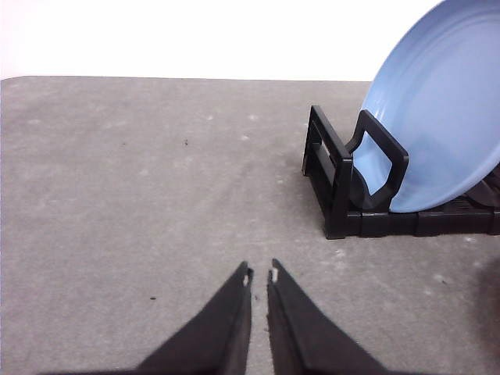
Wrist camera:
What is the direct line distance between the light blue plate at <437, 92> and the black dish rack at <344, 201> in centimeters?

14.5 cm

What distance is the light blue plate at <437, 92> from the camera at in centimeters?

33.7 cm

